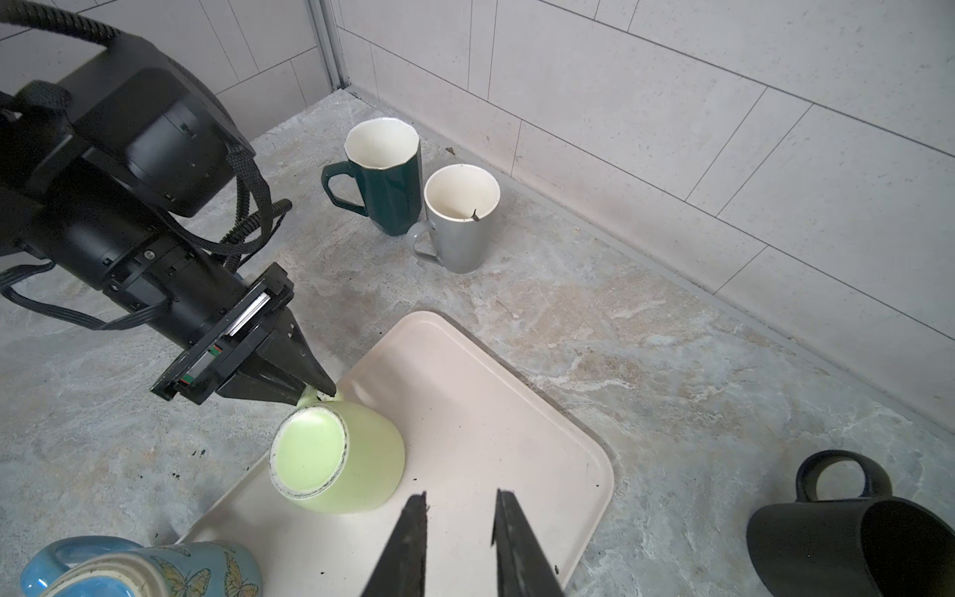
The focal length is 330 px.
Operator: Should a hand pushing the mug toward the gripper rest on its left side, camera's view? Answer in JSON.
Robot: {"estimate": "yes"}
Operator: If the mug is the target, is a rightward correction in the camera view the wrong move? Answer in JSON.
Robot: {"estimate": "yes"}
